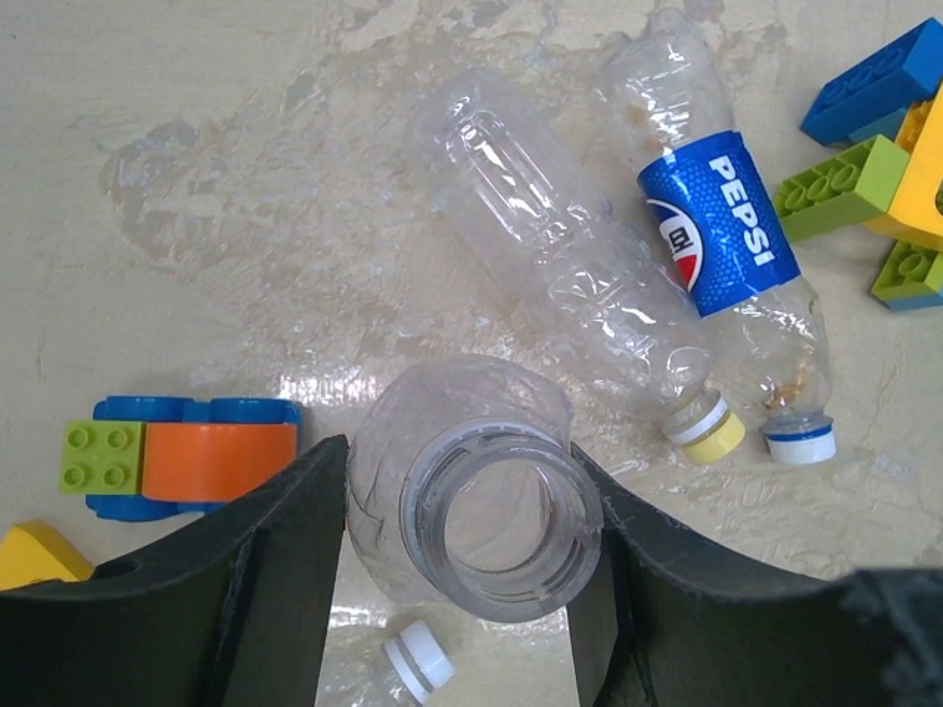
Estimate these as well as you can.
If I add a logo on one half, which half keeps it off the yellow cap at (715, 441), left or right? left
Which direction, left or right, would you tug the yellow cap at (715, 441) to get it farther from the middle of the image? right
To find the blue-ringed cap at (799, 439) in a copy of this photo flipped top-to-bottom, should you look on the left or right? right
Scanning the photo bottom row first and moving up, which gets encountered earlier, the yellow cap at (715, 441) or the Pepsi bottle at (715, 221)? the yellow cap
